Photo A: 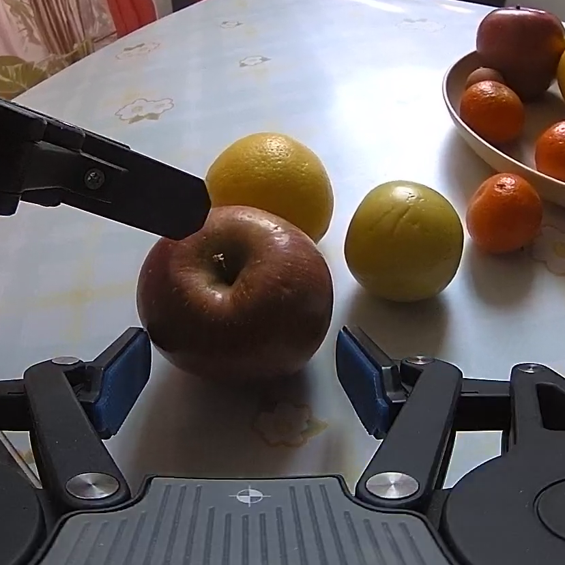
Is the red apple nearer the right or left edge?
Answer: right
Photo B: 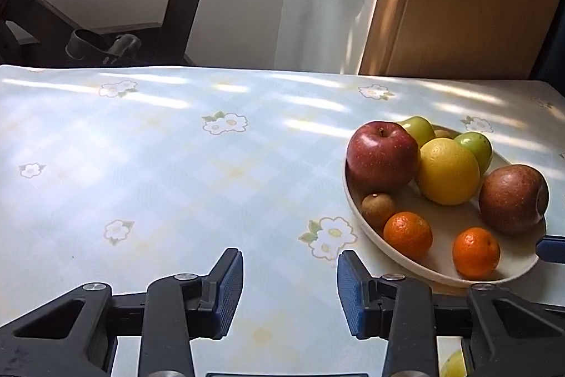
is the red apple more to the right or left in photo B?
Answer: right
